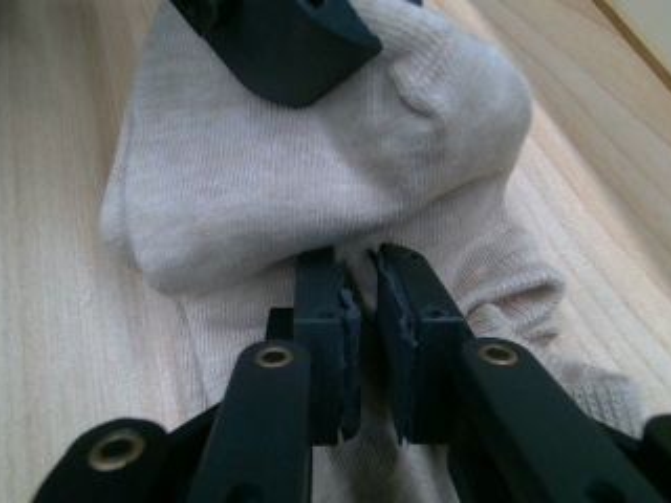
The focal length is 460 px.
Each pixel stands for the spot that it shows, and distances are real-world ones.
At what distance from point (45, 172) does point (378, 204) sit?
111mm

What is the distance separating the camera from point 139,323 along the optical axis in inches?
4.44

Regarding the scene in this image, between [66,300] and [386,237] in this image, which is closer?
[386,237]

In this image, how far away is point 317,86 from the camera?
0.07 meters

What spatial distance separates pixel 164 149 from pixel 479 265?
6.7 cm

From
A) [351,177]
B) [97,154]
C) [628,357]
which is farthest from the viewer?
[97,154]

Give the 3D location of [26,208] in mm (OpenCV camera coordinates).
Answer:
(-88, -12, 126)

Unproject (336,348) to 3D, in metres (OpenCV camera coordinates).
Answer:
(0.000, 0.015, 0.068)

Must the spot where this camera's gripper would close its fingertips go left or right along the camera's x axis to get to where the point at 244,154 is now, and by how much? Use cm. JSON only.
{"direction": "left", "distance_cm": 2.0}

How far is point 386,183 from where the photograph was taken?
0.235ft

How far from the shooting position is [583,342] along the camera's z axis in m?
0.11

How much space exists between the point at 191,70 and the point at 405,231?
0.161ft

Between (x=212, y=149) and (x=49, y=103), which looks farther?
(x=49, y=103)

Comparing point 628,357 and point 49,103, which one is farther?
point 49,103

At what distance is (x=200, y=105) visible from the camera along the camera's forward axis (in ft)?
0.25

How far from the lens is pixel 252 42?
0.06 meters

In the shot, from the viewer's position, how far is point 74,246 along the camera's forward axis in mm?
122

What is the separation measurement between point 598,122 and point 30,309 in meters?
0.17

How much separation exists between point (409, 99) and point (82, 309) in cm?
9.7

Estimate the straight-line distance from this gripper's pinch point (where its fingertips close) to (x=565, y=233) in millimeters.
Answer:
61

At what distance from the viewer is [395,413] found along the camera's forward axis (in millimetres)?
77

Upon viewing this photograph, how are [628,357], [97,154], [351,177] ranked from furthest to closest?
[97,154] → [628,357] → [351,177]

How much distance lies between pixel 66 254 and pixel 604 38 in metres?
0.18

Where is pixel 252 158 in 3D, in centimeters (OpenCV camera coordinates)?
(-1.4, -1.6, 7.5)

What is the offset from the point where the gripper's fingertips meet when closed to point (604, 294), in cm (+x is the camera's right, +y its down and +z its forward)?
(6.4, 0.5, 0.6)

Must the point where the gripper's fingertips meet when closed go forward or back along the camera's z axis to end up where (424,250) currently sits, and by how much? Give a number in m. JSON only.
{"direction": "back", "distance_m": 0.018}

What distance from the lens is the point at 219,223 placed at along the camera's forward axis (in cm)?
7.5
